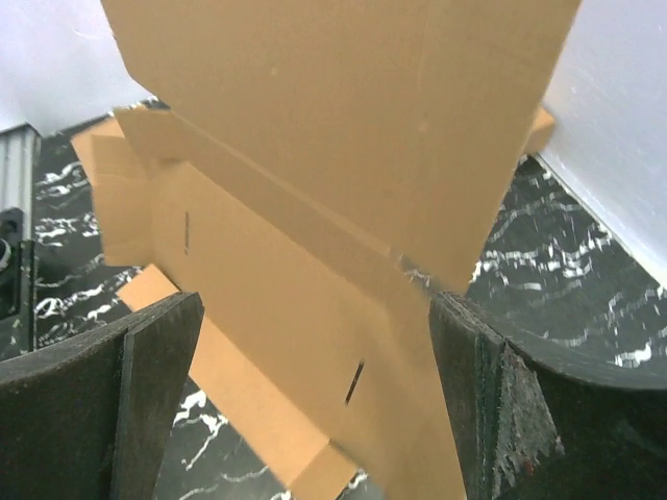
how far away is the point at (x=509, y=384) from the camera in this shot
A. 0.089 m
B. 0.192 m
A
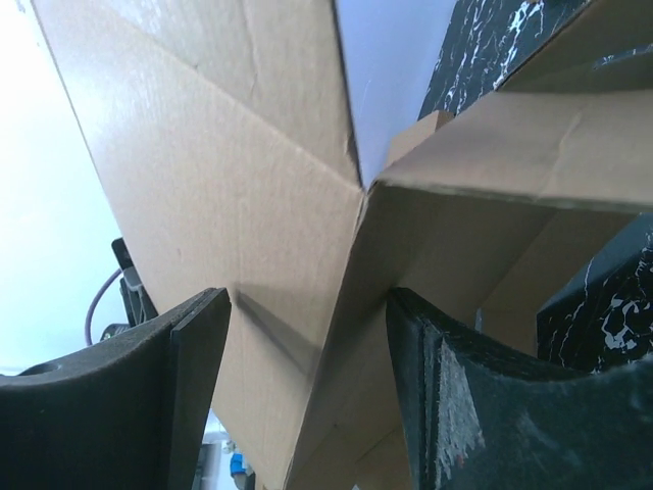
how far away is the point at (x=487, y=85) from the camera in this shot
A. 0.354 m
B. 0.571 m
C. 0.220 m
B
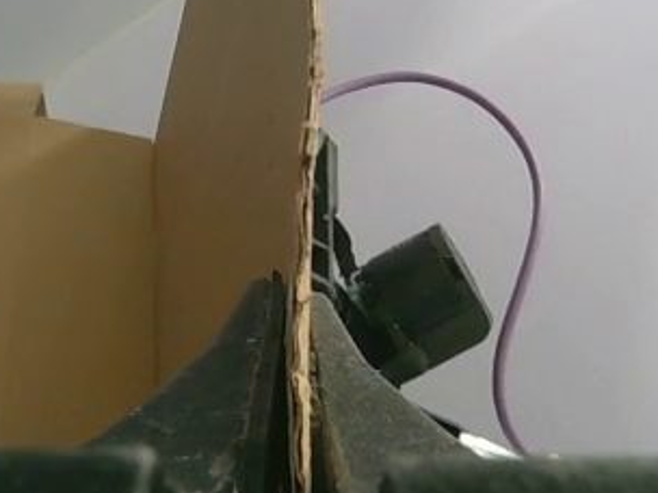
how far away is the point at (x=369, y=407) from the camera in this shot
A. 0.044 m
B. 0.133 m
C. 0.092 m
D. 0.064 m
C
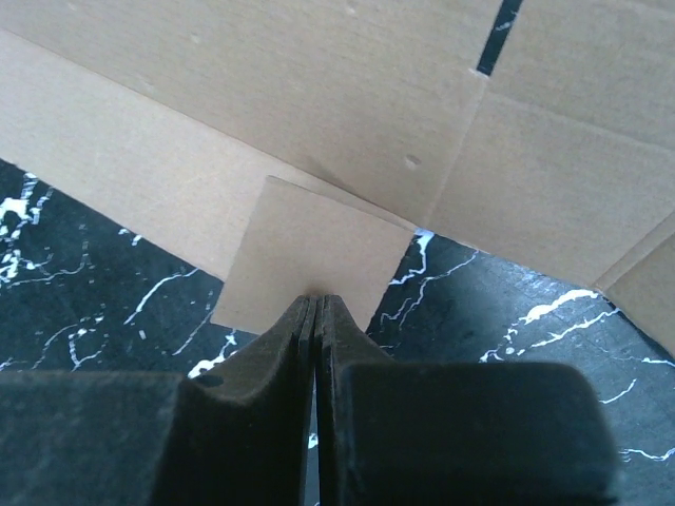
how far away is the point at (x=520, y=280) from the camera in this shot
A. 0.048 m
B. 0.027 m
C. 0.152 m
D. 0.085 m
C
